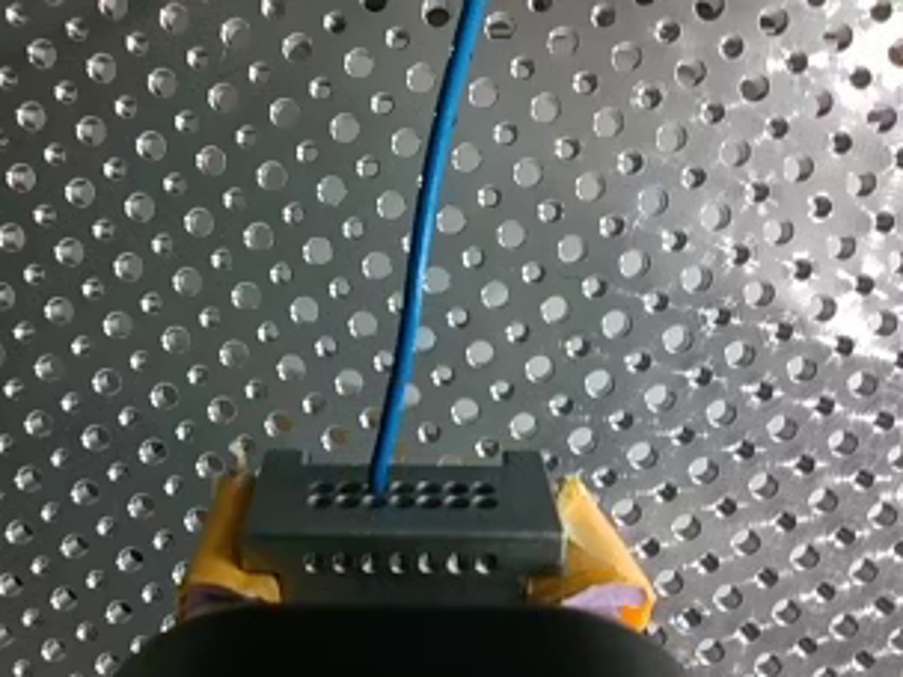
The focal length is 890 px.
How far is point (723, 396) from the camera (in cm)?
29.1
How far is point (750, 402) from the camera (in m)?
0.29
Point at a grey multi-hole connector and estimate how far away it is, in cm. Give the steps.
Location: (444, 541)
Opposite edges: (245, 528), (559, 528)
Size in pixels = 559 - 245 = 314 px
Real size ≈ 4.1 cm
Distance = focal length × real size / size in pixels = 890 × 4.1 / 314 = 11.6 cm
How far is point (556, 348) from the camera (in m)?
0.29
